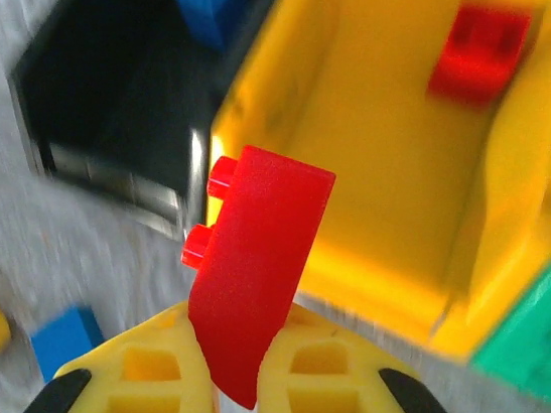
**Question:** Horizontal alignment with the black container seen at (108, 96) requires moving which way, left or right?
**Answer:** left

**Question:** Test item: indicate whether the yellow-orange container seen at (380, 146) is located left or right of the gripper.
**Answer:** right

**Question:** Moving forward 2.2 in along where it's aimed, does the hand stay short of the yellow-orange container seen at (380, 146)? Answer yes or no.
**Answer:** Yes

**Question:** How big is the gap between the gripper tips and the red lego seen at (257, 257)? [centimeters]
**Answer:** 2.6

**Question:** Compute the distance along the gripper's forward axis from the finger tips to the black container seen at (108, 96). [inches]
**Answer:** 7.4

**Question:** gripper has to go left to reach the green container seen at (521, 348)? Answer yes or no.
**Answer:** No

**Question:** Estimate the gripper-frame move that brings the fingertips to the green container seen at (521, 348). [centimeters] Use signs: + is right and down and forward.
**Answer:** (10.4, 4.4, 3.1)

